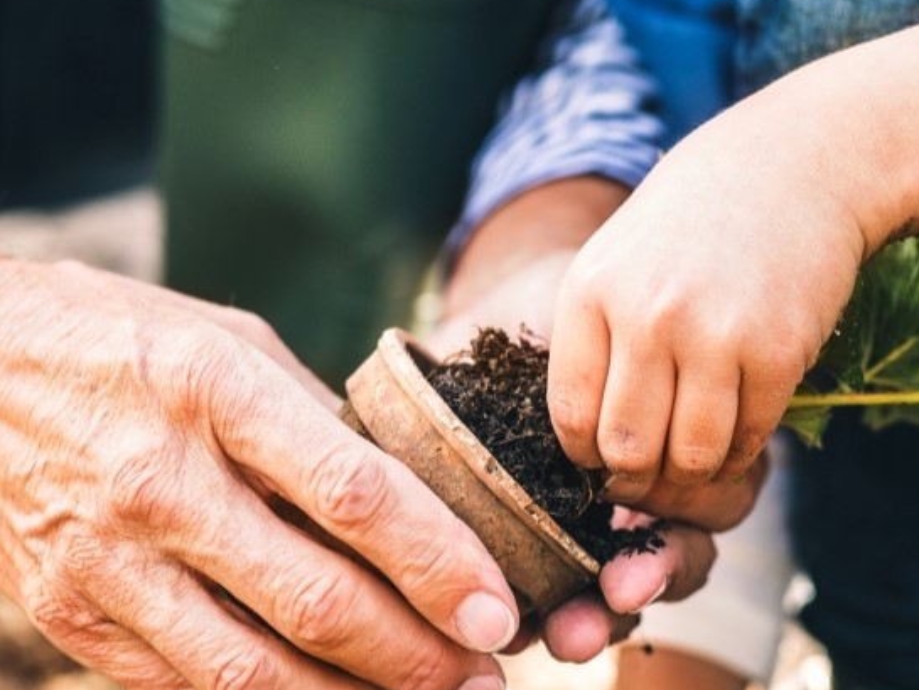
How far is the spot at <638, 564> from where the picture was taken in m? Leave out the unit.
0.525
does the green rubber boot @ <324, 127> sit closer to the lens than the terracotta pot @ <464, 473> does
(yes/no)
no
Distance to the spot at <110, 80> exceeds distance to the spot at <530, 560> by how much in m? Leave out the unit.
0.345
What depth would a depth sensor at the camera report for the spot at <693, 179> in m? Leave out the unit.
0.489
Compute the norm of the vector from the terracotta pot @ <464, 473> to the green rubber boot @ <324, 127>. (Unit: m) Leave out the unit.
0.271
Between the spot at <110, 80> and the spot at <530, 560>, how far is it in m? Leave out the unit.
0.402
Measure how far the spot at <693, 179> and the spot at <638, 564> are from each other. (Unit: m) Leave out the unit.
0.098
